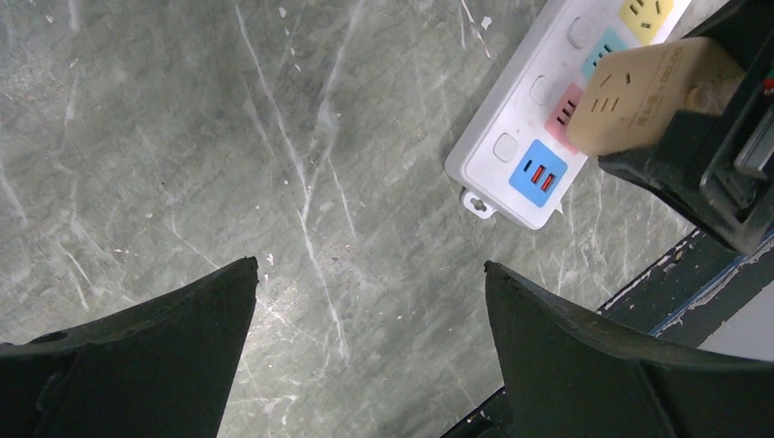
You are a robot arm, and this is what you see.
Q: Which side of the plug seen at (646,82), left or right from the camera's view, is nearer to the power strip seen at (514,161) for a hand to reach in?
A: Left.
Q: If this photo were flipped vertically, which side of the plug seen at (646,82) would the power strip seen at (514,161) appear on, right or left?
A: Left.
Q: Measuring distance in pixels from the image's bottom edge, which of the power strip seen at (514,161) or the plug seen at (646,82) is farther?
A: The plug.
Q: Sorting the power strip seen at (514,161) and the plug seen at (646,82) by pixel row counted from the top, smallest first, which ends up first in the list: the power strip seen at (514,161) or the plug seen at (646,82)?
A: The plug.
